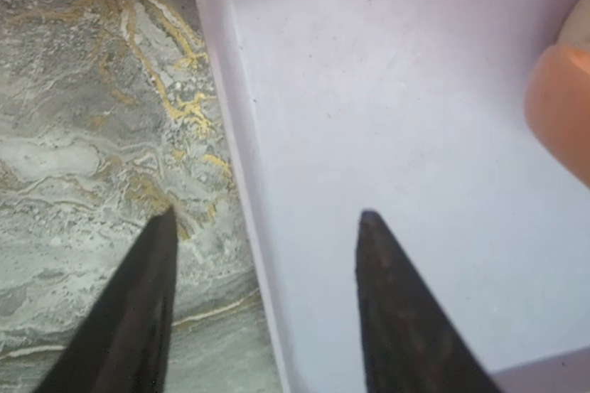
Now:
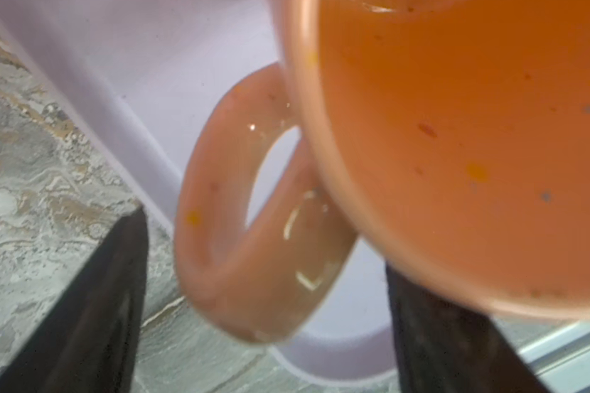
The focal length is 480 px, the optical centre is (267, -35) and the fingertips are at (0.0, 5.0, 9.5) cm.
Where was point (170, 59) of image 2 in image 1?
[312, 79]
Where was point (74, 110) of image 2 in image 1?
[226, 99]
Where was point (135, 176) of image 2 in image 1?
[245, 179]
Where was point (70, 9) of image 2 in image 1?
[248, 1]
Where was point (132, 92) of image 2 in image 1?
[264, 96]
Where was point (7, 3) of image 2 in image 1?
out of view
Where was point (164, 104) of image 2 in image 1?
[286, 119]
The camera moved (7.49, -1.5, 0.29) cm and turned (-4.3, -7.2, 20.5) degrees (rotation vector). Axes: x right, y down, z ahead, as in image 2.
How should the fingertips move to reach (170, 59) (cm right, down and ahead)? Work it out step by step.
Match in image 1: (312, 79)
Lens distortion: small
With the camera's turn undone = (312, 79) rotated by (4.3, 7.2, -20.5) degrees = (403, 11)
Parallax in x = 403 - 170 = 233 px
Pixels from centre = 403 - 267 = 136 px
Depth = (focal length * move right - pixels from centre * move ahead) / parallax = (480 * 7.49 - 136 * 0.29) / 233 = (3595.2 - 39.44) / 233 = 3555.76 / 233 = 15.3 cm
Right of the camera: about -3.1 cm
Down from the camera: about 2.8 cm
Offset = (right, down, depth) - fingertips = (-3.1, 2.8, 15.3) - (0.0, 5.0, 9.5) = (-3.1, -2.2, 5.8) cm
Is that point where the fingertips would close? no
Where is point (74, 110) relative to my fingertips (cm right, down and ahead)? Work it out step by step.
Match in image 1: (226, 99)
Lens distortion: small
With the camera's turn undone = (226, 99) rotated by (4.3, 7.2, -20.5) degrees = (328, 57)
Parallax in x = 328 - 74 = 254 px
Pixels from centre = 328 - 267 = 61 px
Depth = (focal length * move right - pixels from centre * move ahead) / parallax = (480 * 7.49 - 61 * 0.29) / 254 = (3595.2 - 17.69) / 254 = 3577.51 / 254 = 14.1 cm
Right of the camera: about -5.7 cm
Down from the camera: about 4.0 cm
Offset = (right, down, depth) - fingertips = (-5.7, 4.0, 14.1) - (0.0, 5.0, 9.5) = (-5.7, -1.0, 4.6) cm
Is that point where the fingertips would close? no
